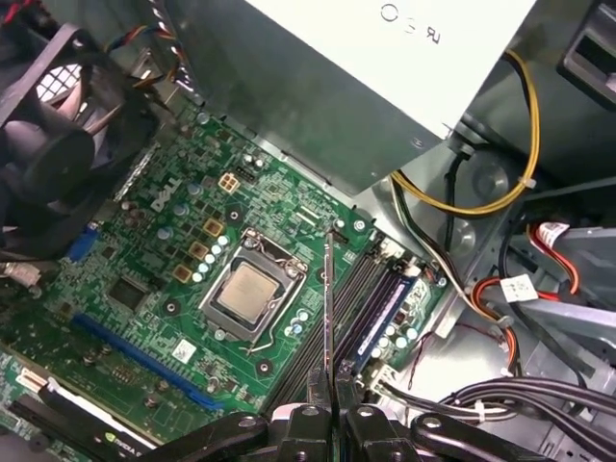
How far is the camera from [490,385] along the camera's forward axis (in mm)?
225

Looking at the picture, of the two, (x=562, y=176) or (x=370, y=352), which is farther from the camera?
(x=562, y=176)

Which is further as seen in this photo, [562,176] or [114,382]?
[562,176]

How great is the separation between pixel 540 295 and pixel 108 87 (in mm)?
251

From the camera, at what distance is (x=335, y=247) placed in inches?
10.61

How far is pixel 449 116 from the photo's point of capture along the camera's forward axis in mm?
131

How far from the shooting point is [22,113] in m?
0.14

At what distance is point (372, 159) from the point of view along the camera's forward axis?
18.8 cm

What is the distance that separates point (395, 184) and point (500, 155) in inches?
3.92

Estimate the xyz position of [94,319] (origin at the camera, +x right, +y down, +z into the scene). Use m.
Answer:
(-0.140, 0.055, 0.251)

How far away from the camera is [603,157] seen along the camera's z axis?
0.23 meters

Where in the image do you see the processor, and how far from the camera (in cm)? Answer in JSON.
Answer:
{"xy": [249, 293], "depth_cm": 25.5}

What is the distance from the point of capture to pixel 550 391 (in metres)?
0.21

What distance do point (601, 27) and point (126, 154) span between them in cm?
21.9

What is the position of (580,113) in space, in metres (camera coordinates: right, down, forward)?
(0.154, -0.069, 0.212)

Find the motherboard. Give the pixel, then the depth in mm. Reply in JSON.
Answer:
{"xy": [144, 250], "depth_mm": 256}

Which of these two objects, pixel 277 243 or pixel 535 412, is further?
pixel 277 243

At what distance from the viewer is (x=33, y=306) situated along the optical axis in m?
0.23

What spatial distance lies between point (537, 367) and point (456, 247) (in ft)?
0.31
